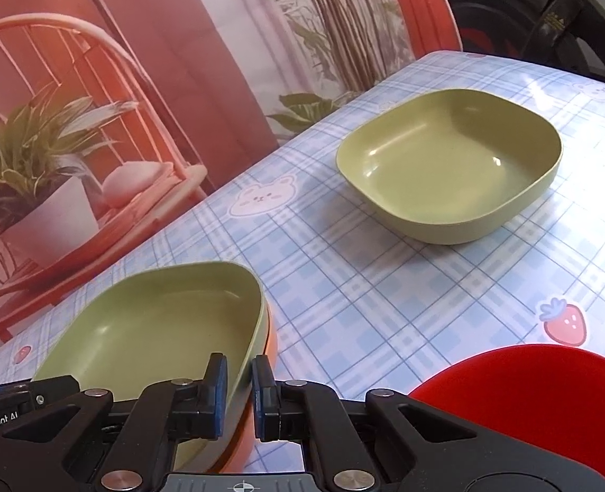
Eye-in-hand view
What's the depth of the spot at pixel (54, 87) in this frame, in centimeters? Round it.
Around 39 cm
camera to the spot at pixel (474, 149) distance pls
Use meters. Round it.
Around 0.29 m
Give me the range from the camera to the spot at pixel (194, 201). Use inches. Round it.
Around 22 in
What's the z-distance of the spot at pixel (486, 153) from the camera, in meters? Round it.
Around 0.28 m
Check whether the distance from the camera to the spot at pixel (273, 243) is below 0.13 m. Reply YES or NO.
NO
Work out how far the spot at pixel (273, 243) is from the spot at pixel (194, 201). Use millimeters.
Around 305 mm
